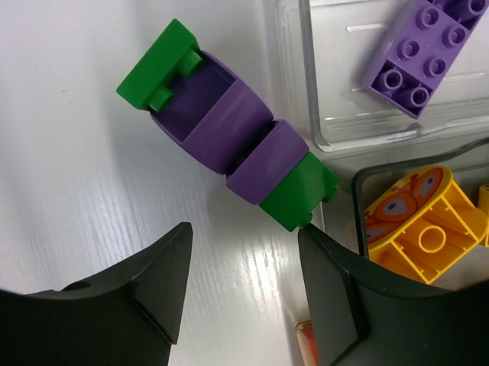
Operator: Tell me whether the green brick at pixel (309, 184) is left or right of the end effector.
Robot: right
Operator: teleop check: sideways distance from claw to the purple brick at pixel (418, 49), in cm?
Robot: 8.3 right
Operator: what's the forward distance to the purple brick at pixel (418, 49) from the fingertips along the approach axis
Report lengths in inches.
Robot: 2.3
